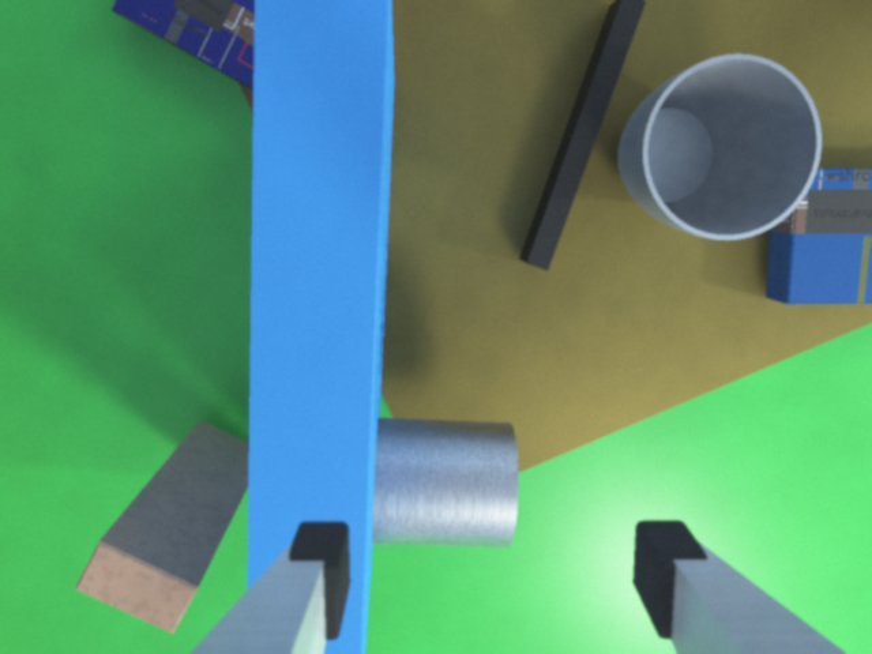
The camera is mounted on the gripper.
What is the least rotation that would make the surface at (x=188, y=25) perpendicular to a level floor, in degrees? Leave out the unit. 90
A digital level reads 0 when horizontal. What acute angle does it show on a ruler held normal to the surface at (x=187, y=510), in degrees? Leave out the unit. 0
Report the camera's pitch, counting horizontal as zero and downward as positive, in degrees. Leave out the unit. 79
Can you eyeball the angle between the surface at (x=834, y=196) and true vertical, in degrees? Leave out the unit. 90
